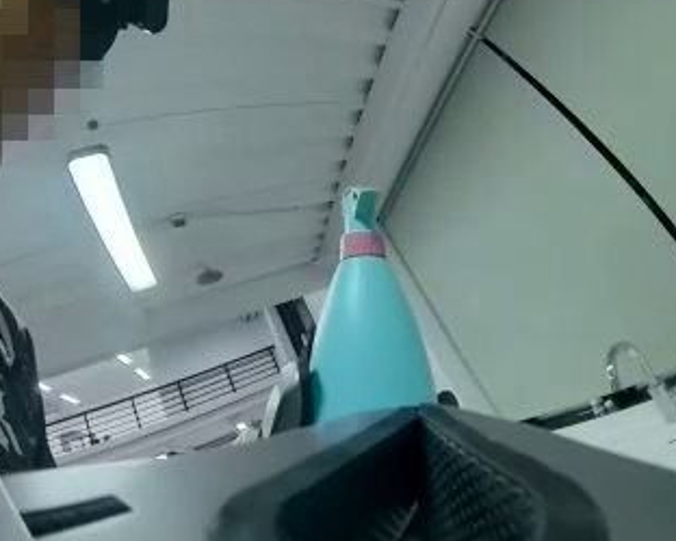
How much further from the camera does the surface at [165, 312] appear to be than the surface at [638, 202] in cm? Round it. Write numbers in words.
two hundred thirty-six centimetres
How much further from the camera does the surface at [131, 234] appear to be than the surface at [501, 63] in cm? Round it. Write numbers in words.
forty-three centimetres
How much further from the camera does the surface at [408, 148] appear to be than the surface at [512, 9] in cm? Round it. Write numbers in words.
one hundred four centimetres
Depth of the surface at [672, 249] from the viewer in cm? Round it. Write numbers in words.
ninety-two centimetres
